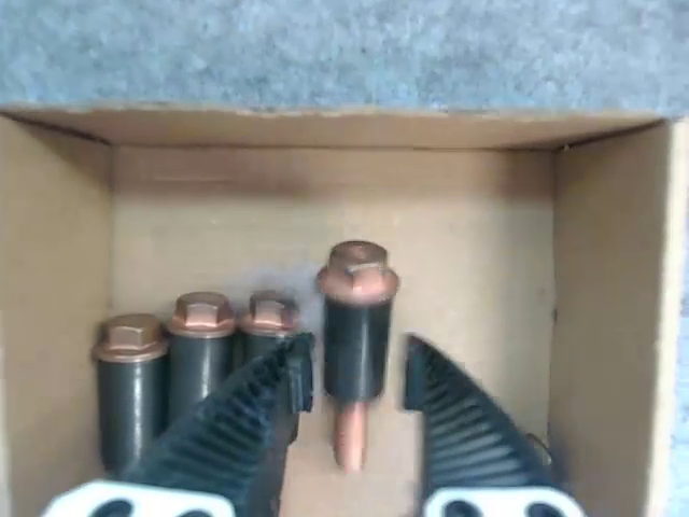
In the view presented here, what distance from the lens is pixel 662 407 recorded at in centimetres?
11.4

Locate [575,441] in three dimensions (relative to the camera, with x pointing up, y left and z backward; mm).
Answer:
(-56, -67, -149)

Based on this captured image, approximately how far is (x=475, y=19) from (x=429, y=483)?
0.137 m

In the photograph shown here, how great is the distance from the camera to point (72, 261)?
0.126 metres

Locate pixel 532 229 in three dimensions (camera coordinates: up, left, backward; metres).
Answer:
(0.009, -0.057, -0.159)

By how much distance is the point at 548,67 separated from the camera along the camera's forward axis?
15.6cm

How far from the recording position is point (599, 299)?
0.447 ft

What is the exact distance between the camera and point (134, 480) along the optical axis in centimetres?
7.6

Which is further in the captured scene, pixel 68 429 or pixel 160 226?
pixel 160 226

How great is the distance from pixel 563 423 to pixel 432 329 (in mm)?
51

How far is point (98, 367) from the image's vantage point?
0.138 m

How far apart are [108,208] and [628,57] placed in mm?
169

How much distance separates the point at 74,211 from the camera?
0.126 meters

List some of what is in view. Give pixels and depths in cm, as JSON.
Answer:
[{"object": "cardboard box", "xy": [322, 183], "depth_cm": 15.3}]

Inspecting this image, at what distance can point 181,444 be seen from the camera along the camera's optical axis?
0.086m

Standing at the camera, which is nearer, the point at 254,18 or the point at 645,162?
the point at 645,162

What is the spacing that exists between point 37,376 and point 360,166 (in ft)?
0.336

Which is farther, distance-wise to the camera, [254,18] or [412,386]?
[254,18]
